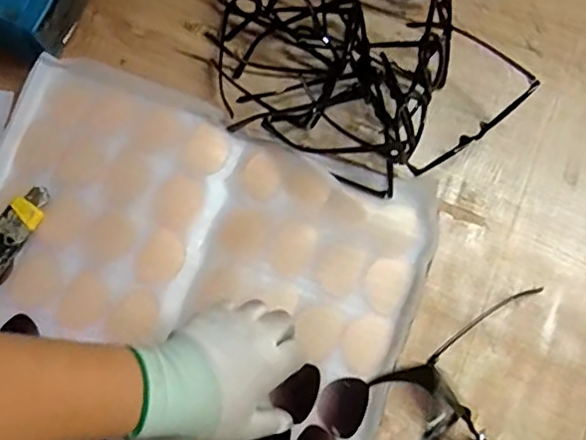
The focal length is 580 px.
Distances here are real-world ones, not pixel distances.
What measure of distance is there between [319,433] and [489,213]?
10.79 inches

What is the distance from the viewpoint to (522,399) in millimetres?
561

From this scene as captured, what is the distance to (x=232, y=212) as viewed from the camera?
1.821 ft

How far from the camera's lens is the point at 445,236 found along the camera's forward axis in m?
0.589

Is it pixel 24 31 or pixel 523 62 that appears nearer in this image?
pixel 24 31

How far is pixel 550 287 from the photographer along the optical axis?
582 mm

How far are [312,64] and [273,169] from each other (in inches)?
5.53

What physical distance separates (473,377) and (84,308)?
372 millimetres

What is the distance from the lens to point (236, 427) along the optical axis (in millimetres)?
445

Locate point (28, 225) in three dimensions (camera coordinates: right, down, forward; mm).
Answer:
(-246, 5, 535)

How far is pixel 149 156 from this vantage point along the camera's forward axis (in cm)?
56.5

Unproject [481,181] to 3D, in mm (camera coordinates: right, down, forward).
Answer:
(192, -39, 601)

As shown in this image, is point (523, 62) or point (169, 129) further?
point (523, 62)

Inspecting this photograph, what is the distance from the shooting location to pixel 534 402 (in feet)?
1.840

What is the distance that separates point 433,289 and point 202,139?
0.270m

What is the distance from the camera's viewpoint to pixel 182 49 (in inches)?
24.49

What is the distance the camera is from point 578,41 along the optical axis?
63.7 centimetres

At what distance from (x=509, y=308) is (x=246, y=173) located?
28.7 cm

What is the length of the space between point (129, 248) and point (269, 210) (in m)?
0.136

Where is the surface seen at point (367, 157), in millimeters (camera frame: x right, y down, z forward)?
(77, -64, 602)
